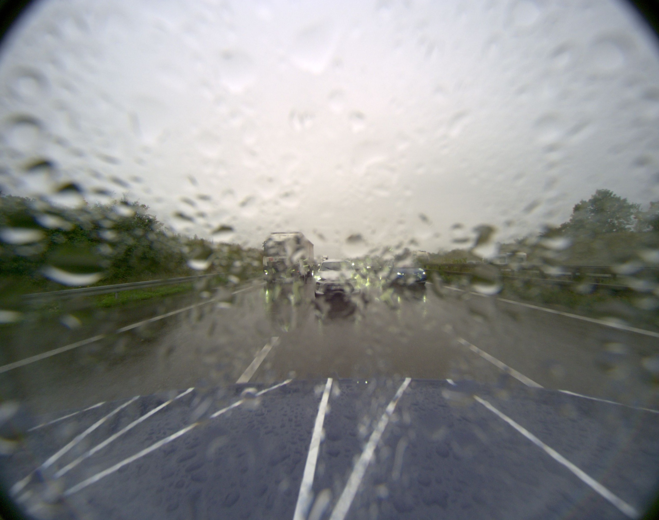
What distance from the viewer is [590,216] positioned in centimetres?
4958

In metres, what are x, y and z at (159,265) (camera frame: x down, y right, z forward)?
(0.22, -13.33, 17.95)

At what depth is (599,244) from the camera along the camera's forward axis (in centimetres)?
3196

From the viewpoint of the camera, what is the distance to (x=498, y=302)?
8.29 meters

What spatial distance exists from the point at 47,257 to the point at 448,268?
21.9 meters

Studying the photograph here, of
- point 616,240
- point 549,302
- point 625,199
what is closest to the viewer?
point 549,302

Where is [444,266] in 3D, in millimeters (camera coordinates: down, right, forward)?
(251, 7480, 15282)

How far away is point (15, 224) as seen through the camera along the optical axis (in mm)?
9237

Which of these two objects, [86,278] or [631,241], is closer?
[86,278]

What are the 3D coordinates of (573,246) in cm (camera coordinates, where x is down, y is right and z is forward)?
(-249, 3675, 3499)

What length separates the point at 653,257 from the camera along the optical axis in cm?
2392

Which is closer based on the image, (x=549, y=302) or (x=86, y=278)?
(x=549, y=302)

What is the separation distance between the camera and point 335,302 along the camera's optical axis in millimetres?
8705

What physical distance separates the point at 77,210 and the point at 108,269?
5.43 metres

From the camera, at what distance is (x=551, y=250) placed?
37.1 metres

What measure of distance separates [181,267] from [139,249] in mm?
5417

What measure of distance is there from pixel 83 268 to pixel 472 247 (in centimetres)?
7626

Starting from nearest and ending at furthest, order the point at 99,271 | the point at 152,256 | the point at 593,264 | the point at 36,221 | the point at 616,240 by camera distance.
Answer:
the point at 36,221
the point at 99,271
the point at 152,256
the point at 593,264
the point at 616,240

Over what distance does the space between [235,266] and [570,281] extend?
31.2 metres

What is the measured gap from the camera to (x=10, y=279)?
943 centimetres

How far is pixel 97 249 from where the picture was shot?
12060mm

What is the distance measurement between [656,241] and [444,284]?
32040 millimetres

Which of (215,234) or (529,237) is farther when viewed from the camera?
(215,234)
